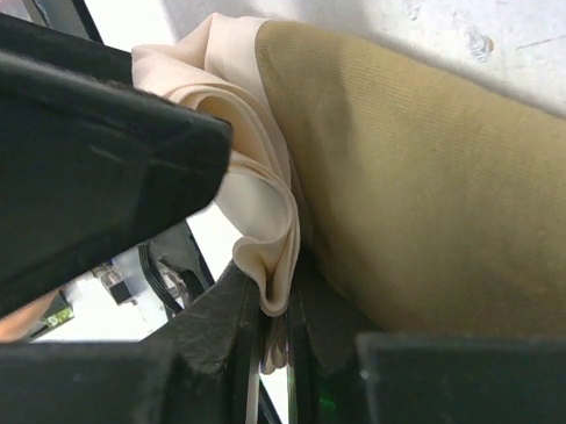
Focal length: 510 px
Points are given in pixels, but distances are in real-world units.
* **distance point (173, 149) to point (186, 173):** 4 mm
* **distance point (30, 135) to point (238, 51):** 59 mm
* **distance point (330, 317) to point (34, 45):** 105 mm
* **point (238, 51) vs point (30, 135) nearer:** point (30, 135)
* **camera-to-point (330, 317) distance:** 91 mm
